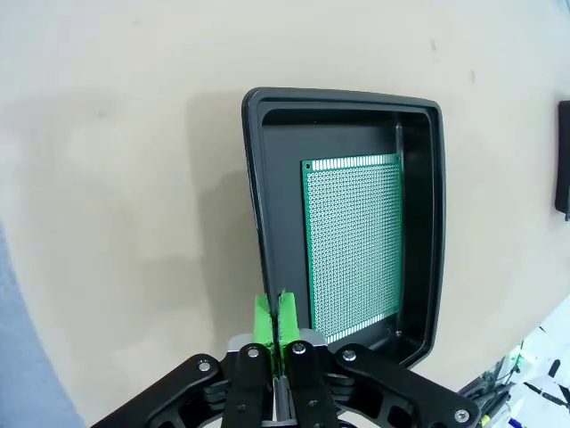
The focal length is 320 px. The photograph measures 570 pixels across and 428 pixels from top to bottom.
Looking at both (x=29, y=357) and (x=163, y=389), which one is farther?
(x=29, y=357)

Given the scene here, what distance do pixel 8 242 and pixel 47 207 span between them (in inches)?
1.45

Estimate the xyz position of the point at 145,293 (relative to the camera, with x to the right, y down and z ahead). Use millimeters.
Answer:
(-82, 45, 177)

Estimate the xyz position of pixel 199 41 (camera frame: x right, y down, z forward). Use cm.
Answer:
(-4.7, -9.8, 15.6)

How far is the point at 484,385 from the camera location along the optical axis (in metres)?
0.656

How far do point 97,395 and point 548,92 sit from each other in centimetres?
59.1

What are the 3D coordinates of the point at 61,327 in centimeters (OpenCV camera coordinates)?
(-13.9, 6.9, 15.9)

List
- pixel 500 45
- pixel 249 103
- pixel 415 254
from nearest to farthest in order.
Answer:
pixel 249 103
pixel 415 254
pixel 500 45

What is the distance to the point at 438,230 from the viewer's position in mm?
191

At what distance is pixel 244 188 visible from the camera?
0.186m

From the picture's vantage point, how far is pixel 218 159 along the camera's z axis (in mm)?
177

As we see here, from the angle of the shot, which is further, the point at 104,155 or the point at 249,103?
the point at 104,155

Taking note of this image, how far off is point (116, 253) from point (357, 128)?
0.507 ft

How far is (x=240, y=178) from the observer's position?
184mm

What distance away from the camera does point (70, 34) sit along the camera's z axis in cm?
12.7

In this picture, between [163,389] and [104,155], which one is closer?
[163,389]

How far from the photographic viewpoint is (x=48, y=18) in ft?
0.389

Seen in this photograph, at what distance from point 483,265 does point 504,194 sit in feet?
0.266

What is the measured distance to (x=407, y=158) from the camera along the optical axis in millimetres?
192

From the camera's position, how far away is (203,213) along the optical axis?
0.180 m

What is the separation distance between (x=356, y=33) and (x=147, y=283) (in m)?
0.209

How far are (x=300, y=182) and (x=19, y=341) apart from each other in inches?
8.19

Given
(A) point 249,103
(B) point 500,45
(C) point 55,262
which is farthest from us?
(B) point 500,45
